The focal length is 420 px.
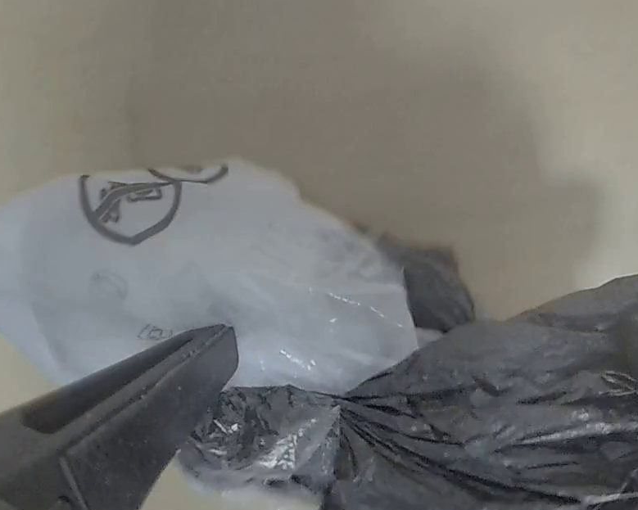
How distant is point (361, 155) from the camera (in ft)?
0.460

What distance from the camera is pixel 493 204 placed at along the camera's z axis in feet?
0.449

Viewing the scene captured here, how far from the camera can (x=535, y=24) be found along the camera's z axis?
11.6cm

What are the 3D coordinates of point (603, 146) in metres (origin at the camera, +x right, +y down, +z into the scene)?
(0.099, -0.033, 0.124)

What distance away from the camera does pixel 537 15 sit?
0.377 ft

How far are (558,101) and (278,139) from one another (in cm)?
9.9

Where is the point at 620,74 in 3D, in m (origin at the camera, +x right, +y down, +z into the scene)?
(0.106, -0.058, 0.115)

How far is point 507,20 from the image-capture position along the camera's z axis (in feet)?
0.387

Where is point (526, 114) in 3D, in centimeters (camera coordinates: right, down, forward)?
(7.0, -4.5, 12.6)

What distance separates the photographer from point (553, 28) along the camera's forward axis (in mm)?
115

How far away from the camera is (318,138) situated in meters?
0.141

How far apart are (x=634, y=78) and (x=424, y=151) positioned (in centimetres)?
8.3

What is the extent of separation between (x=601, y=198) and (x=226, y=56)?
0.473 feet

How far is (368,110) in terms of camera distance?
136 millimetres

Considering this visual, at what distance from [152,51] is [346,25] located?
74 millimetres

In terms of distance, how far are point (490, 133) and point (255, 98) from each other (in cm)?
8.2

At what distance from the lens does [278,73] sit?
13.8 centimetres

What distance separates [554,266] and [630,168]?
1.80 inches
